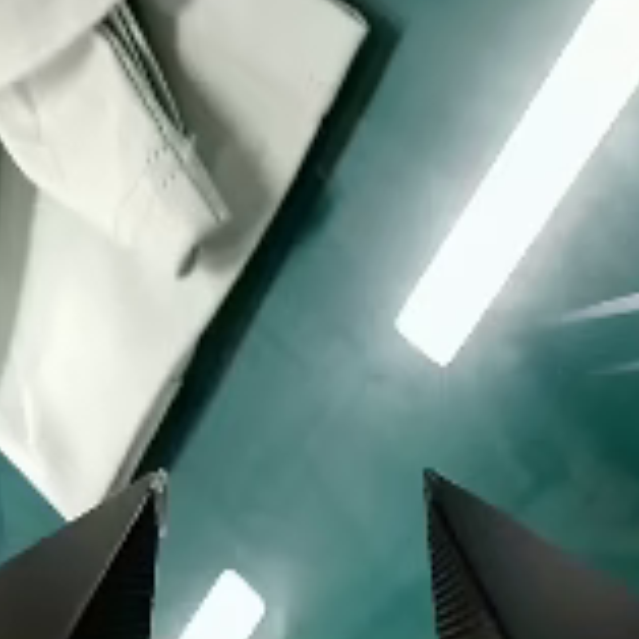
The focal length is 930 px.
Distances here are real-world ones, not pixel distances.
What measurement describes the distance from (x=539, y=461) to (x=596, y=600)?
0.215 feet

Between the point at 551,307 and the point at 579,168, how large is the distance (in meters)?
0.026

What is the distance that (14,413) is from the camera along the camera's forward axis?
248 millimetres

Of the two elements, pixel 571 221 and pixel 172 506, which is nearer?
pixel 571 221

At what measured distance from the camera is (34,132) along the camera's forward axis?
0.210m

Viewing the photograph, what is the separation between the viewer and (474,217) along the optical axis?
0.601 feet

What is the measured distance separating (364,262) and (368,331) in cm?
1.5

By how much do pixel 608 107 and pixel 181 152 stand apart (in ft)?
0.266

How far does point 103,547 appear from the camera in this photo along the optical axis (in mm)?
130

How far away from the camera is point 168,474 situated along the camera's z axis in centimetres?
24.2

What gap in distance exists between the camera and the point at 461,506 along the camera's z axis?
0.157 metres

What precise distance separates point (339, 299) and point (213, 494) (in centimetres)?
6.6

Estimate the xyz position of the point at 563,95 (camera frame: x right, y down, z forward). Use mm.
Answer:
(43, -39, 170)

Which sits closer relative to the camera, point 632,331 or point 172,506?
point 632,331

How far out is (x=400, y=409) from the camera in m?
0.200

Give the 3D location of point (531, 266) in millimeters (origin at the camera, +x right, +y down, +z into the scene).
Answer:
(39, -10, 179)

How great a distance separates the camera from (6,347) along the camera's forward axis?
24.6 centimetres

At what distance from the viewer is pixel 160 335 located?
217 mm

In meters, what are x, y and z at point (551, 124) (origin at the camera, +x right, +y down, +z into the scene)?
(0.041, -0.035, 0.172)

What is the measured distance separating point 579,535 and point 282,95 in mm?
105
